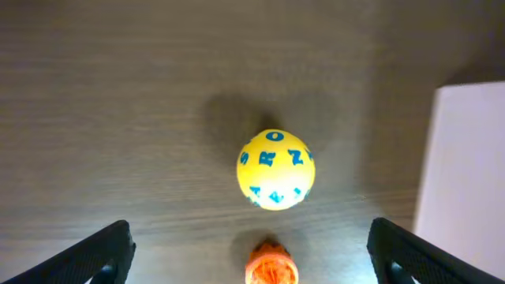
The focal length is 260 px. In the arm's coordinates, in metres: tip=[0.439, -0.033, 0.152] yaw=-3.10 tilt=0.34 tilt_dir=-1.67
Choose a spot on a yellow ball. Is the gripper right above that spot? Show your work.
Yellow ball: pixel (276, 168)
Going straight down, the gripper lands at: (246, 170)
Offset right in the picture ≈ 0.022 m
Offset up in the picture ≈ 0.003 m
Picture right, in the arm's axes = (cos(yaw), sin(yaw)) = (cos(-3.10), sin(-3.10)) = (-0.999, -0.042)
Picture up, in the arm's axes = (-sin(yaw), cos(yaw)) = (0.042, -0.999)
Move = offset right · picture right + offset up · picture up = 0.022 · (-0.999, -0.042) + 0.003 · (0.042, -0.999) = (-0.022, -0.004) m
New position = tip + move = (0.439, -0.033) + (-0.022, -0.004) = (0.417, -0.037) m
Length of the move = √((-0.022)² + (-0.004)²) = 0.022 m
Lined up (within 0.02 m)? 0.022 ≥ 0.02, so no
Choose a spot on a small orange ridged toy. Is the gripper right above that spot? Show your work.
Small orange ridged toy: pixel (271, 267)
Going straight down, the gripper lands at: (246, 170)
Offset right in the picture ≈ 0.026 m
Offset up in the picture ≈ -0.104 m
Picture right, in the arm's axes = (cos(yaw), sin(yaw)) = (cos(-3.10), sin(-3.10)) = (-0.999, -0.042)
Picture up, in the arm's axes = (-sin(yaw), cos(yaw)) = (0.042, -0.999)
Move = offset right · picture right + offset up · picture up = 0.026 · (-0.999, -0.042) + (-0.104) · (0.042, -0.999) = (-0.030, 0.103) m
New position = tip + move = (0.439, -0.033) + (-0.030, 0.103) = (0.409, 0.070) m
Length of the move = √((-0.030)² + 0.103²) = 0.107 m
Lined up (within 0.02 m)? 0.107 ≥ 0.02, so no
